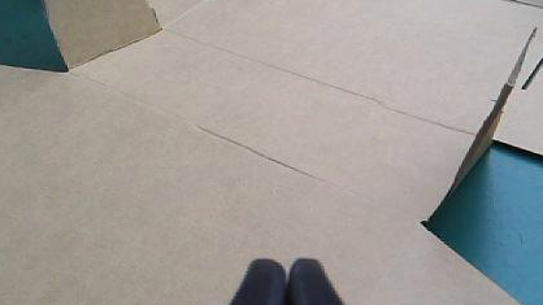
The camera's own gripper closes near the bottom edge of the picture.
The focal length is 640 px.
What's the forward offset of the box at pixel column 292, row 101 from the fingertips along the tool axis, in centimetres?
31.9 centimetres.
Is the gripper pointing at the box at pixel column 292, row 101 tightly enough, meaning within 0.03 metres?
No.
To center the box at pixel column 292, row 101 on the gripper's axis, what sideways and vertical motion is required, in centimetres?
0.8 centimetres right, 6.1 centimetres down.
